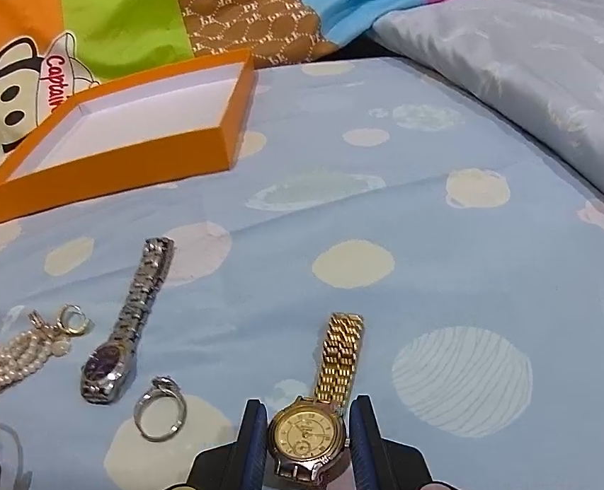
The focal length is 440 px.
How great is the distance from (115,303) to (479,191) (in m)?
0.193

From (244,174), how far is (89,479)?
0.631 ft

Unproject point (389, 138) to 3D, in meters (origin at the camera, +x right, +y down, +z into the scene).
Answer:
(0.056, -0.070, 0.278)

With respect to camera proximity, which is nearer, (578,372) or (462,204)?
(578,372)

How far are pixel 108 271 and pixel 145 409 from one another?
93 millimetres

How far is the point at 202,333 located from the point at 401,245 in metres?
0.095

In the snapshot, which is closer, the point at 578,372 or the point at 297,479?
the point at 297,479

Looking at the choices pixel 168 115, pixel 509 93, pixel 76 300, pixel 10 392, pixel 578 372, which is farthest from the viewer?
pixel 168 115

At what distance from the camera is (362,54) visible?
0.467 metres

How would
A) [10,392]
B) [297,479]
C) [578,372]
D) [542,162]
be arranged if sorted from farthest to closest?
1. [542,162]
2. [10,392]
3. [578,372]
4. [297,479]

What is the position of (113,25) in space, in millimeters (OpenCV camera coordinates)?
(-227, -277, 457)

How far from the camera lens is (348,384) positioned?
0.463ft

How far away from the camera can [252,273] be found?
0.644 feet

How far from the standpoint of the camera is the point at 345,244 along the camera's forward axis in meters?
0.202

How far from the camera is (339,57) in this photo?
1.514 ft

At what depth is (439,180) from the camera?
0.233 m

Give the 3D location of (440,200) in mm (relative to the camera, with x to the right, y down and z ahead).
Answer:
(71, -24, 218)

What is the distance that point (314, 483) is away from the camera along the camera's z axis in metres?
0.109

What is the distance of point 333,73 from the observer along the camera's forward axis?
0.398 meters

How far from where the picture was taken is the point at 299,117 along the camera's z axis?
1.058ft

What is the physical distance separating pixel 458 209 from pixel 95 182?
0.227 meters

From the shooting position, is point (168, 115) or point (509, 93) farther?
point (168, 115)
